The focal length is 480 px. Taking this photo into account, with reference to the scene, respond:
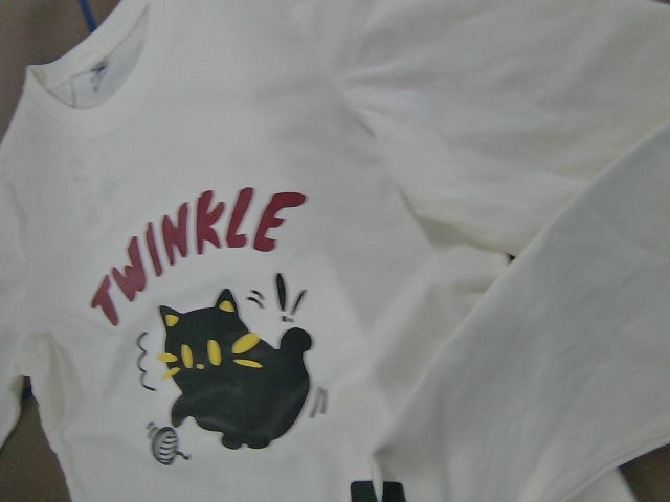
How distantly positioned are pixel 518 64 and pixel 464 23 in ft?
0.14

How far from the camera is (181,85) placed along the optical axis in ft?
1.27

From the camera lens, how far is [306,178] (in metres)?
0.33

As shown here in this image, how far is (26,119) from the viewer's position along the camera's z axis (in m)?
0.48

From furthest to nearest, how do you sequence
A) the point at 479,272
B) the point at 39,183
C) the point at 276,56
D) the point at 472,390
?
the point at 39,183 > the point at 276,56 > the point at 479,272 > the point at 472,390

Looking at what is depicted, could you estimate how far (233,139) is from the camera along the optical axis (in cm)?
36.5

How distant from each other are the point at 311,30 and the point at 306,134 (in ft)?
0.23

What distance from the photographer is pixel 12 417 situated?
515mm

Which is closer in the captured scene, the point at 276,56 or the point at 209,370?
the point at 276,56

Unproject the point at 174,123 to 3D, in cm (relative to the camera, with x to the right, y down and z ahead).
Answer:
(-13.2, -10.2, 39.3)

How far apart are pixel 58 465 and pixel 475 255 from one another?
1.524 feet

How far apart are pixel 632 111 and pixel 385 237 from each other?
0.15m

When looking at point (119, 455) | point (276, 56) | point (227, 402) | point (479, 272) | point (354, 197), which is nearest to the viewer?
point (479, 272)

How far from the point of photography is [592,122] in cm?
26.0

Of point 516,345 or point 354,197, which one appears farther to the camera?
point 354,197

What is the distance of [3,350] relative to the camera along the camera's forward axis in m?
0.52

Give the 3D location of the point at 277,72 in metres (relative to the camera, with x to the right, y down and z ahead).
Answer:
(-0.042, -0.126, 0.346)

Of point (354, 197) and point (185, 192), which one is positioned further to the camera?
point (185, 192)

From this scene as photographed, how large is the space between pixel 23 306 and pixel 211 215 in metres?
0.27

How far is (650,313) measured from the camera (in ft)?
0.77

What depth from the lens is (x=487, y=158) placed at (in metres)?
0.28

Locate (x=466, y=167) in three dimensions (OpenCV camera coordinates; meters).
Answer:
(0.078, -0.049, 0.290)

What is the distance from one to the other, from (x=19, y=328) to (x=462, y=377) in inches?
19.14
